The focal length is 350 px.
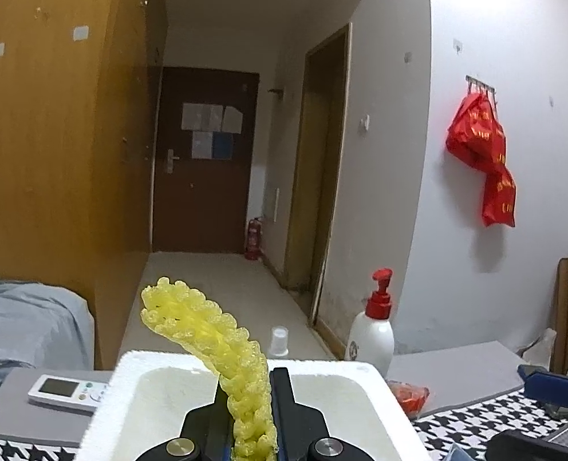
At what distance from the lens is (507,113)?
1.441 meters

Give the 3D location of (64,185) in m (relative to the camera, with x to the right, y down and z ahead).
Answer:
(-0.787, -0.196, 1.104)

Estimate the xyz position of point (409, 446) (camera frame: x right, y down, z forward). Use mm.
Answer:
(70, 112, 154)

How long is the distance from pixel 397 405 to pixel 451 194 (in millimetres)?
1430

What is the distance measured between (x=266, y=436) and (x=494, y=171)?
1653mm

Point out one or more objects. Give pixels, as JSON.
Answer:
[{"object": "yellow foam fruit net", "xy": [226, 376]}]

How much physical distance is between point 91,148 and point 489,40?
72.25 inches

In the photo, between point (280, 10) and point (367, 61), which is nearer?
point (367, 61)

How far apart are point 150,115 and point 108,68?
189.2 cm

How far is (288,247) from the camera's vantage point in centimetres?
297.1

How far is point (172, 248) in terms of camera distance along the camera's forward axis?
3771mm

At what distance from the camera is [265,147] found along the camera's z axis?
383.8 centimetres

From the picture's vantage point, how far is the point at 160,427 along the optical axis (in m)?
0.205

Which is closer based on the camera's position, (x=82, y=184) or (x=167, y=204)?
(x=82, y=184)

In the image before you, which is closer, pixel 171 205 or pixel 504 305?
pixel 504 305

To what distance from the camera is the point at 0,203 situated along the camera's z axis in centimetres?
103.0

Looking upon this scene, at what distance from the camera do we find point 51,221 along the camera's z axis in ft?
3.647

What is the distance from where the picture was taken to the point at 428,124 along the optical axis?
133.6 centimetres
